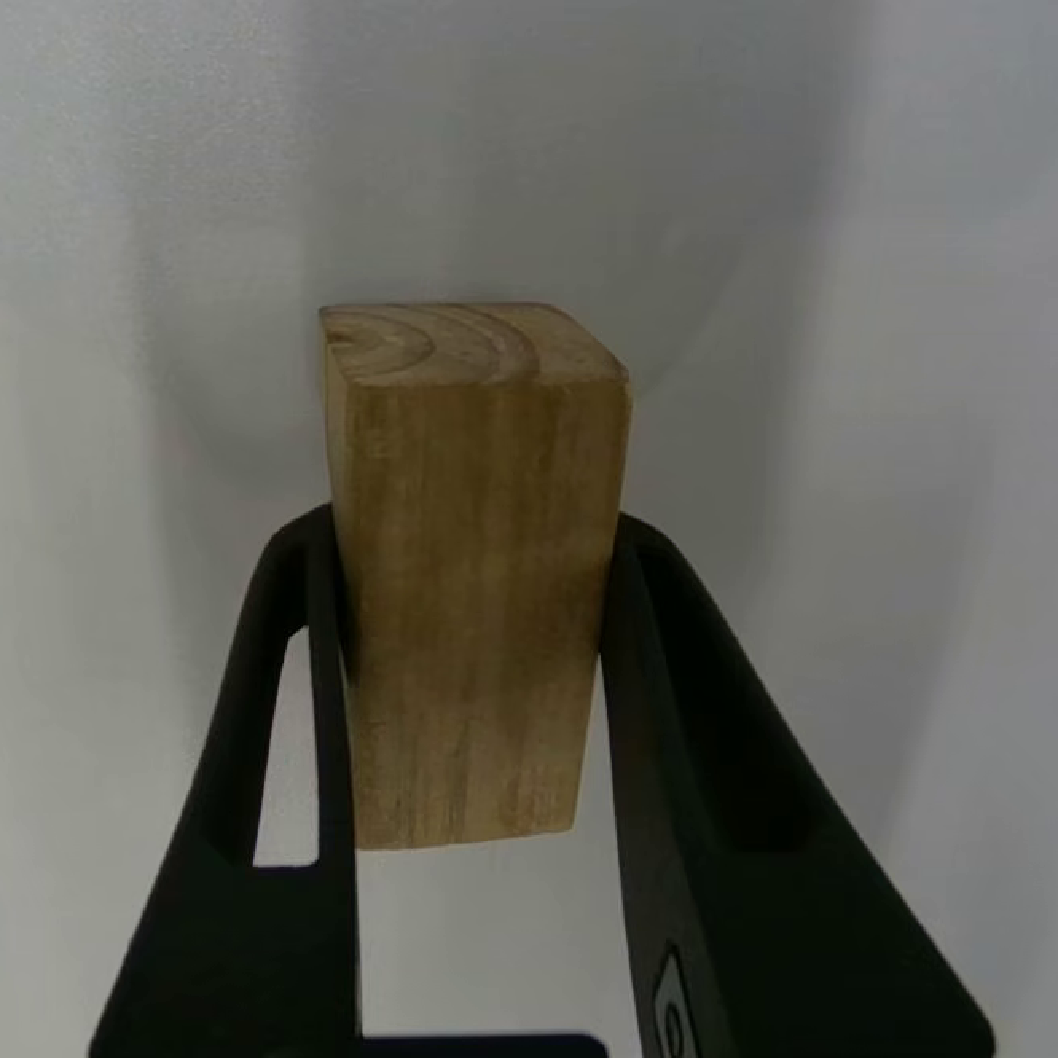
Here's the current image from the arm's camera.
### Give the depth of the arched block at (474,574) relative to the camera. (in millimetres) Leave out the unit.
104

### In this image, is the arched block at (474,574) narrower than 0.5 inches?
no

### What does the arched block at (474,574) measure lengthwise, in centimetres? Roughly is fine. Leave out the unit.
6

